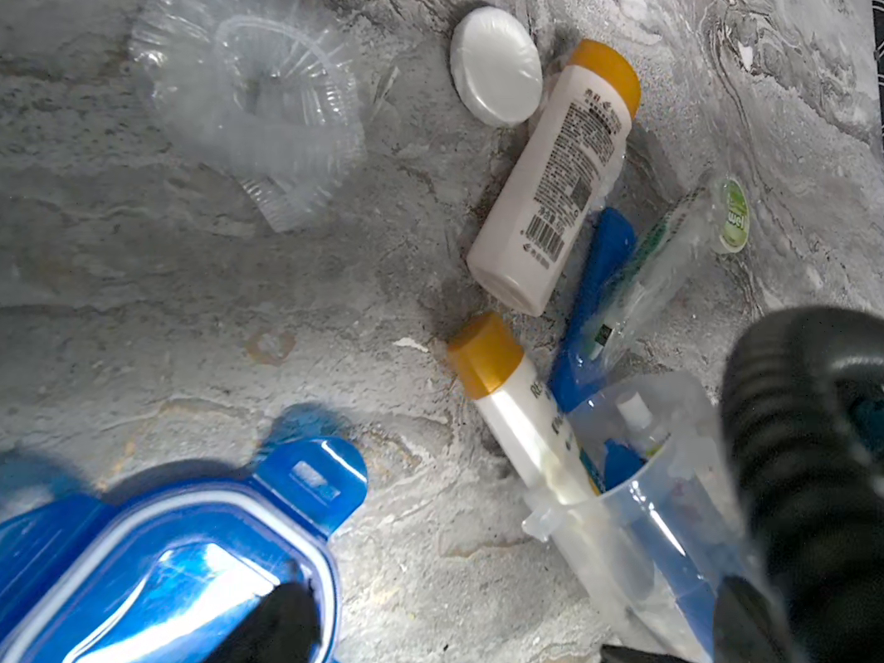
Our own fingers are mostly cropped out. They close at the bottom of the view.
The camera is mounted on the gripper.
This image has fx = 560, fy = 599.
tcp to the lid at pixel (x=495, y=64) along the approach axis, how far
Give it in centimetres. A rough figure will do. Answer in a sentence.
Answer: The gripper's remaining advance to be level with the lid at pixel (x=495, y=64) is 19 cm.
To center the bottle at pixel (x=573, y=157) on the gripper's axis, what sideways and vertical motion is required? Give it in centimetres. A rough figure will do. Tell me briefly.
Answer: Shift 3 cm right and 3 cm up.
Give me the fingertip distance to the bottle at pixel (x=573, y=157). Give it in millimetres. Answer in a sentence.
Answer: Right now, the bottle at pixel (x=573, y=157) is 188 mm from the gripper tips.
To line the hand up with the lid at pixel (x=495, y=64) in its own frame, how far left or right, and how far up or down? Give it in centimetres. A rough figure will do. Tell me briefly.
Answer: Move 1 cm left and 6 cm up.
